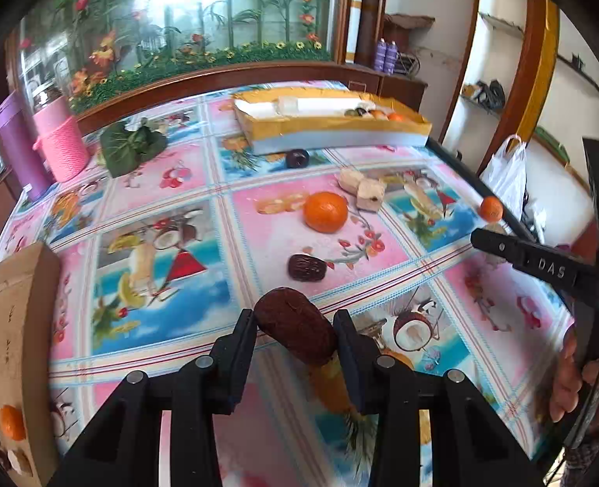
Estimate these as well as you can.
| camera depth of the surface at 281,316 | 106mm |
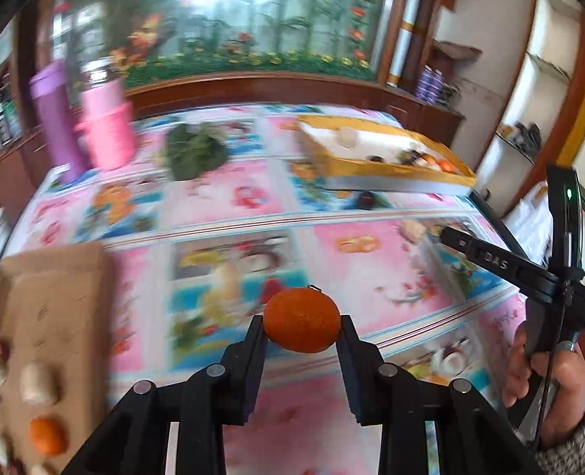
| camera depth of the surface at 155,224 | 249mm |
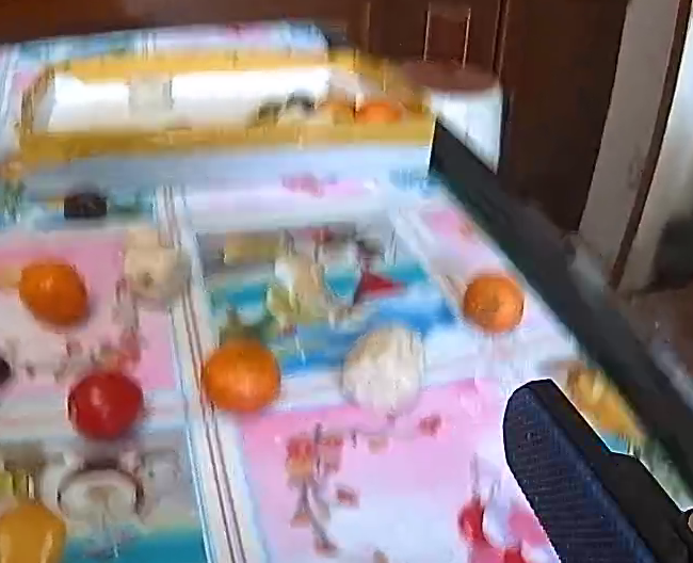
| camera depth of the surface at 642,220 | 1345mm |
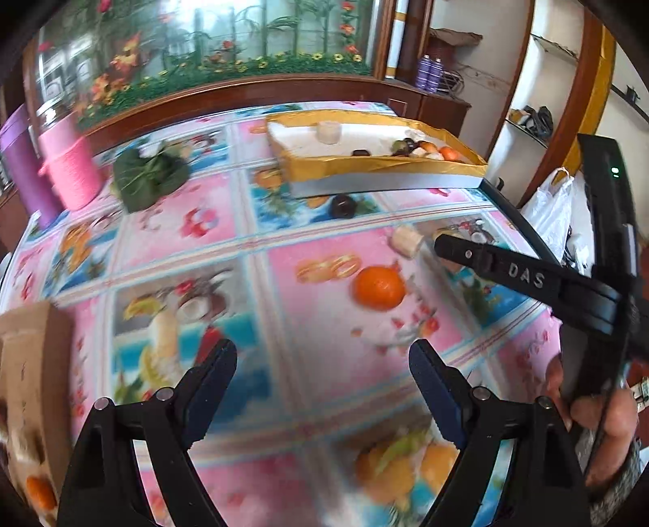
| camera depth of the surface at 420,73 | 959mm |
